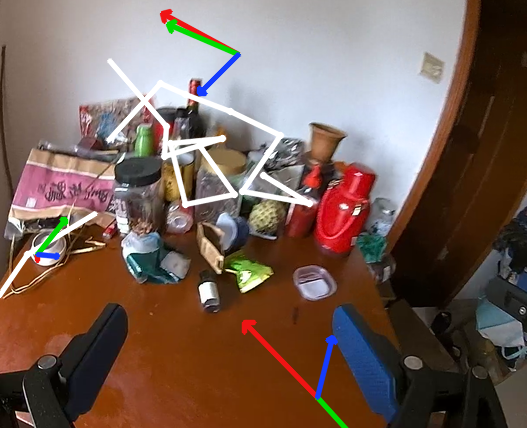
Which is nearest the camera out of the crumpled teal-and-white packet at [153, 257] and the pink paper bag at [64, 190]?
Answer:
the crumpled teal-and-white packet
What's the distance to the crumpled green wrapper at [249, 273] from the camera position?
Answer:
458 mm
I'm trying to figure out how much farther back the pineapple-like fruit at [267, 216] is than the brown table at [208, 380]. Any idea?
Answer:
261 mm
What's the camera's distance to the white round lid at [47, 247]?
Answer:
379 mm
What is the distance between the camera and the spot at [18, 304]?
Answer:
299 mm
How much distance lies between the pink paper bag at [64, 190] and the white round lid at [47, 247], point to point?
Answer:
158 mm
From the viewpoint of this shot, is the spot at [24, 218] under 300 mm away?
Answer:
nope
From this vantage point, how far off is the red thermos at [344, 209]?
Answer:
526 mm
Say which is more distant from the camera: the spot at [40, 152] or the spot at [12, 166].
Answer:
the spot at [12, 166]
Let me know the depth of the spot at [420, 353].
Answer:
687 mm
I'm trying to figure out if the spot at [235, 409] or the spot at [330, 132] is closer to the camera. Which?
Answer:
the spot at [235, 409]
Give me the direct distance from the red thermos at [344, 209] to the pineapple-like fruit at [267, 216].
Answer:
163 mm
